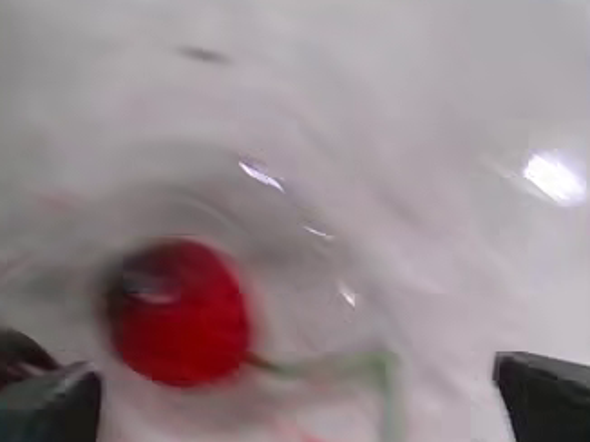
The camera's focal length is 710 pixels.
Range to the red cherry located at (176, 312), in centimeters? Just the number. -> 13.3
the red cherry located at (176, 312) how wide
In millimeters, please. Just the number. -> 27
